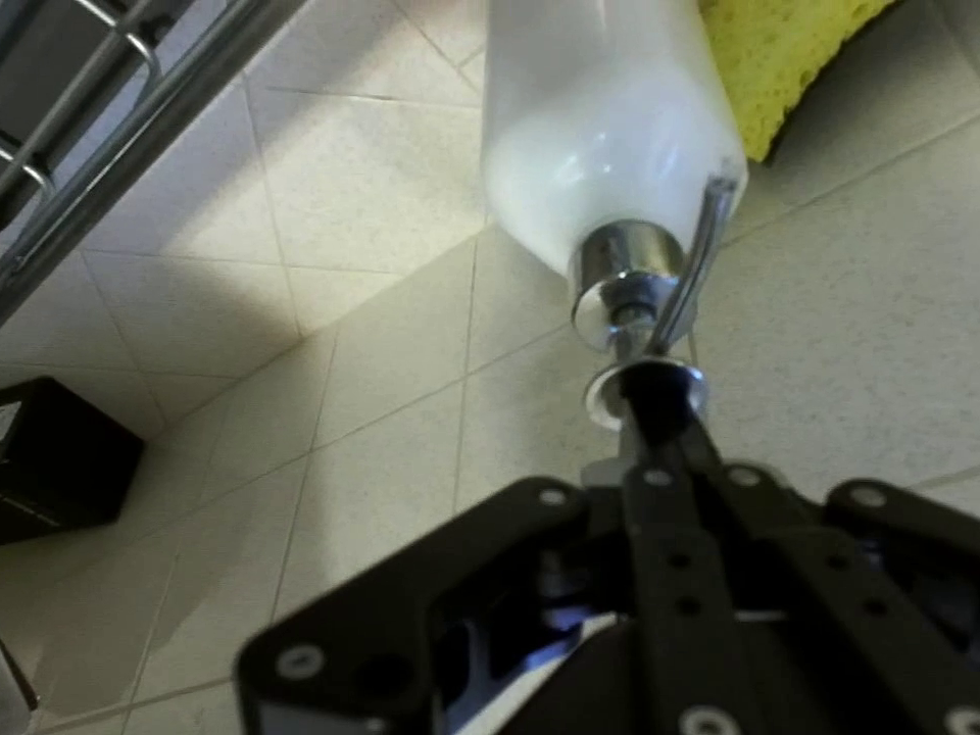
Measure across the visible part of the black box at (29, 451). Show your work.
Actual span ≈ 10.9 cm
Opposite edges: (16, 384), (46, 535)
Span in the image = √((46 − 16)² + (535 − 384)²) = 154 px
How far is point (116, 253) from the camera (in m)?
0.41
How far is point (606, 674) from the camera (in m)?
0.09
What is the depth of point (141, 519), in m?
0.49
